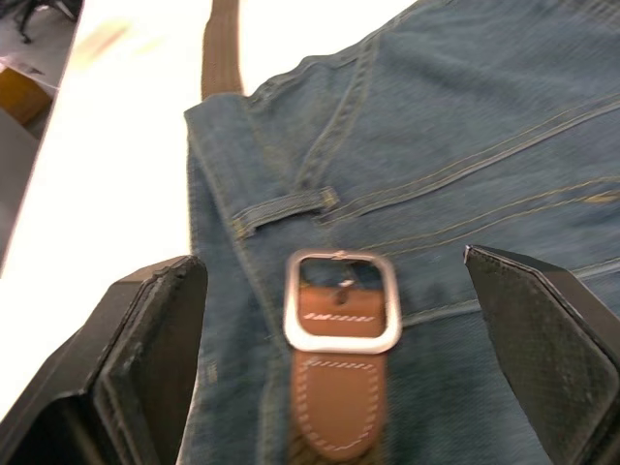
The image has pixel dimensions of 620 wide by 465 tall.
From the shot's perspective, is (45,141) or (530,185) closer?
(530,185)

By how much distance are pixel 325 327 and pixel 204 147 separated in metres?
0.143

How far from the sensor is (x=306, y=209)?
0.178m

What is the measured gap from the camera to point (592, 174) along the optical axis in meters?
0.160

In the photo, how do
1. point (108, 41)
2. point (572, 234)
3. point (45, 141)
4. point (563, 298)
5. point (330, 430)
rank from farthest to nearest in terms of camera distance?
point (108, 41), point (45, 141), point (572, 234), point (330, 430), point (563, 298)

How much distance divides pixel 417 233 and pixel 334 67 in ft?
0.458

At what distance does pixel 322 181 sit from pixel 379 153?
0.034 metres

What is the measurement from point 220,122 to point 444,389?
0.188m

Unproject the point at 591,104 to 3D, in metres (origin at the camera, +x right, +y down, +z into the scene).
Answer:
(0.139, -0.061, 0.183)

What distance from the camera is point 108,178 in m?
0.255

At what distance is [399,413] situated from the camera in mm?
124

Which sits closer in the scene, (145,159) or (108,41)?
(145,159)

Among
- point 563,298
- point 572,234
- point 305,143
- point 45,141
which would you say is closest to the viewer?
point 563,298

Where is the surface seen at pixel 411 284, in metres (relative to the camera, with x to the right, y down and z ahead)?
(0.040, 0.021, 0.147)

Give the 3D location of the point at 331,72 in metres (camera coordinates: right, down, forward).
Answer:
(0.015, -0.101, 0.244)

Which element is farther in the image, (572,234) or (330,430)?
(572,234)

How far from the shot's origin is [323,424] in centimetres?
11.0

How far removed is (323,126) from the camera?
0.216 meters

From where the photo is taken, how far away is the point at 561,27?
0.718 ft

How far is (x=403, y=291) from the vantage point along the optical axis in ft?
0.480

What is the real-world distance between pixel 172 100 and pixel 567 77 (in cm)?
26.0

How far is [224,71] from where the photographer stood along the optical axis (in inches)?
11.46

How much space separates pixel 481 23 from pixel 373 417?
24.0cm
